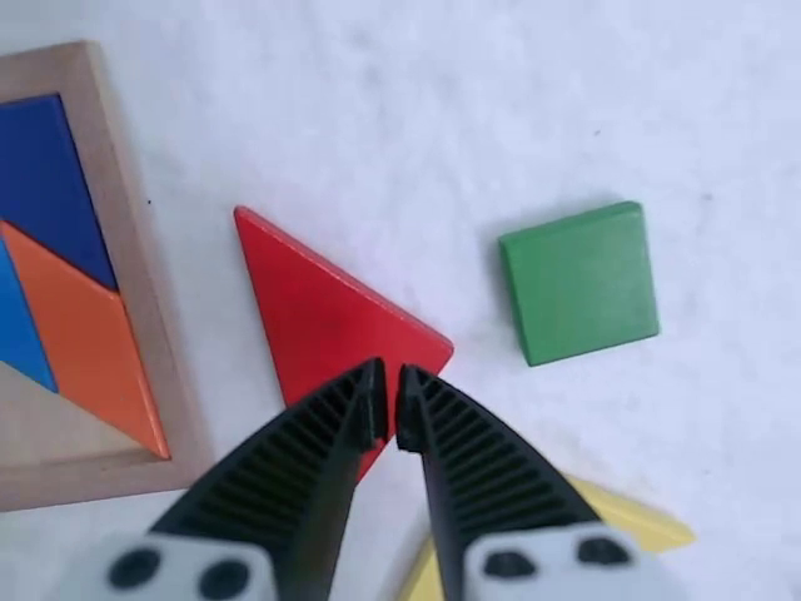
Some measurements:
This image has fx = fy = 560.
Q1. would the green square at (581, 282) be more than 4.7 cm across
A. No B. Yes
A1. A. No

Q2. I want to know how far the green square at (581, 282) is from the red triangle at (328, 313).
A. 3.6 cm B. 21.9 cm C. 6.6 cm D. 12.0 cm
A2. C. 6.6 cm

